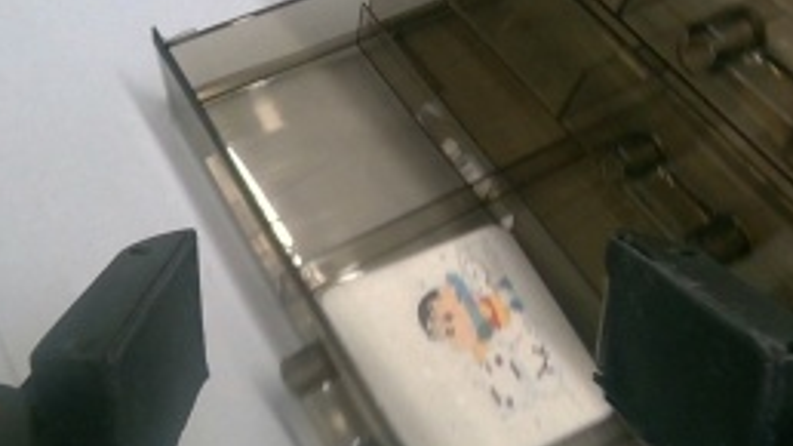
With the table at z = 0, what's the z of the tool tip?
I'd estimate 2.5 in.
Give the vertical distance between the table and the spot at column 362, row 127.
Its height is 0.0 in.
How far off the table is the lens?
It's 6.4 in up.
